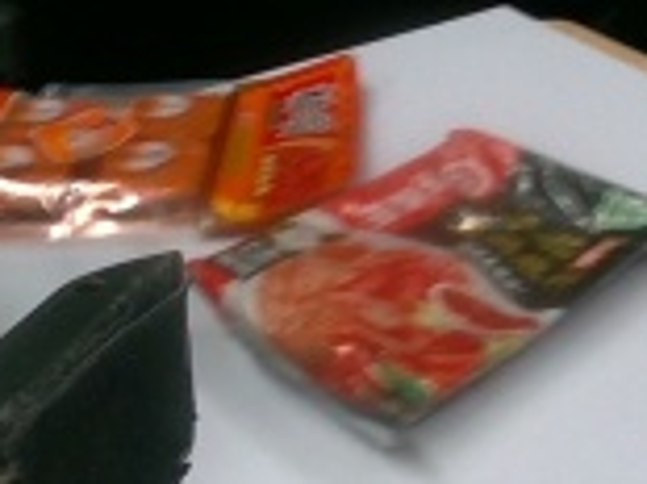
- Compute the depth of the surface at (x=202, y=127) in camera coordinates.
- 57.9 centimeters
- Determine whether the surface at (x=123, y=160) is positioned at a distance of less than 24 centimeters from the camera. Yes or no?
- no
- The surface at (x=402, y=2) is how far from the camera?
- 153.0 centimeters
- Is the surface at (x=106, y=423) more in the foreground than the surface at (x=198, y=461)? Yes or no?
- yes
